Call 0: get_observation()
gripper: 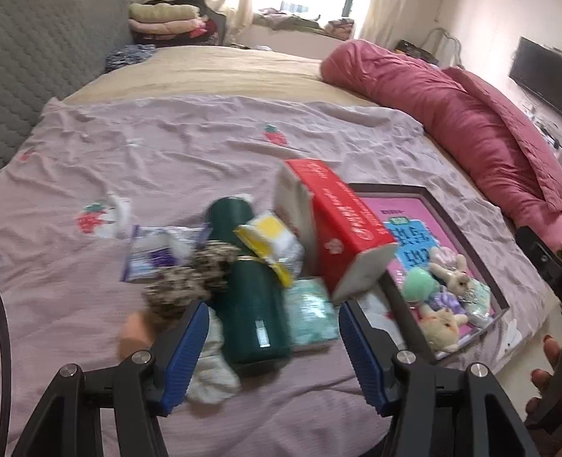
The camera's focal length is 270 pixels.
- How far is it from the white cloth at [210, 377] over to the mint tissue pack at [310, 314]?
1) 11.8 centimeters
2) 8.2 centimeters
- 1)
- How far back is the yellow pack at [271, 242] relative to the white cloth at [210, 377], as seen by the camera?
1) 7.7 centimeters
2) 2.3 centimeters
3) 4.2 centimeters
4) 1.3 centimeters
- 1)
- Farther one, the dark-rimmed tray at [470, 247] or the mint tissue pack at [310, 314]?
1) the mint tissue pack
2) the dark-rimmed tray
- 2)
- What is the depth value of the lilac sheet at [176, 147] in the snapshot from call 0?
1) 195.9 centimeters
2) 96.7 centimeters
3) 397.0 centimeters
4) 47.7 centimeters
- 4)
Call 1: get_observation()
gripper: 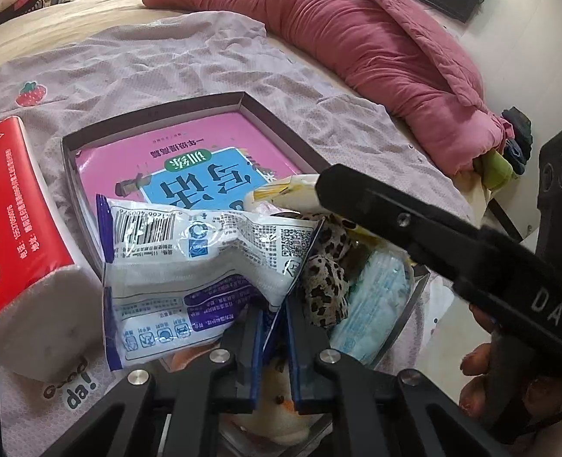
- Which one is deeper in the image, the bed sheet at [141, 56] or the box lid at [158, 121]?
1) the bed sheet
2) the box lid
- 1)
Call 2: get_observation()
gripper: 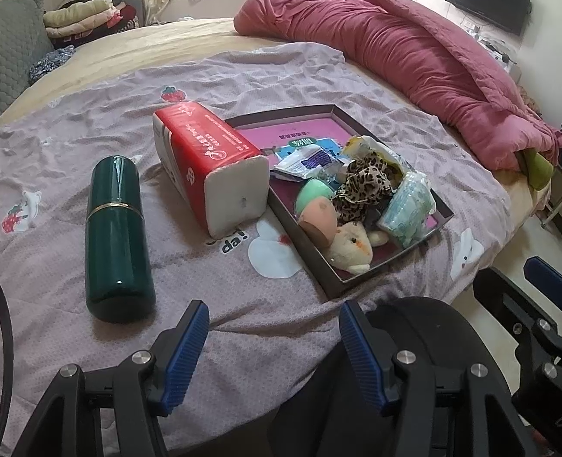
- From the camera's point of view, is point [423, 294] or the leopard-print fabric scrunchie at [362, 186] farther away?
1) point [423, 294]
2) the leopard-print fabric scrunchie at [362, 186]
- 1)
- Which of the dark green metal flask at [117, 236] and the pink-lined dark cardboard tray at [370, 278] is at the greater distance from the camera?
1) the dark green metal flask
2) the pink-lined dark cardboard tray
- 2)
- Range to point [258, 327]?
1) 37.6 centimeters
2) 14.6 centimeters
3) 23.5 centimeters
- 3)
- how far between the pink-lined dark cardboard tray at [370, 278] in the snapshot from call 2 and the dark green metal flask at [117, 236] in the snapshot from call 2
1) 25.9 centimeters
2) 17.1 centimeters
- 1)
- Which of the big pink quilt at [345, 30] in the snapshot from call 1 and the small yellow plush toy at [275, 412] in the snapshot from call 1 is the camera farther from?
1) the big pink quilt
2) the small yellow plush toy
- 1)
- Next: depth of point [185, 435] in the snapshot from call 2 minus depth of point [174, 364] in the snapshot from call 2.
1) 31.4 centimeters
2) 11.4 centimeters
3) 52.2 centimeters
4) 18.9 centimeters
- 2)
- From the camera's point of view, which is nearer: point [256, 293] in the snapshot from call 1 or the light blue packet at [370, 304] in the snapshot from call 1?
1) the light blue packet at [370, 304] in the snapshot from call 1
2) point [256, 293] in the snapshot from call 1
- 2)
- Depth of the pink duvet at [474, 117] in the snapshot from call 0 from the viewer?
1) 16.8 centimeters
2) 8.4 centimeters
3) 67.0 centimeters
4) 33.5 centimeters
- 3)
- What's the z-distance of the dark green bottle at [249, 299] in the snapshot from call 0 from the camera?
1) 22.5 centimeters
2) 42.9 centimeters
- 1)
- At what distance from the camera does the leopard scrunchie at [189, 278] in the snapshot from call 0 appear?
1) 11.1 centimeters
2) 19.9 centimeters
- 2)
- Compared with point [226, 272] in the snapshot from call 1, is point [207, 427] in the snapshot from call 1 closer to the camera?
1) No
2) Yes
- 2)
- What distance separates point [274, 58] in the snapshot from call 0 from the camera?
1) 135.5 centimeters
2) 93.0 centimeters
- 1)
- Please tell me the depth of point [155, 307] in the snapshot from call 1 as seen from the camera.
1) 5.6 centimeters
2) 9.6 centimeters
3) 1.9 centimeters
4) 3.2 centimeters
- 2)
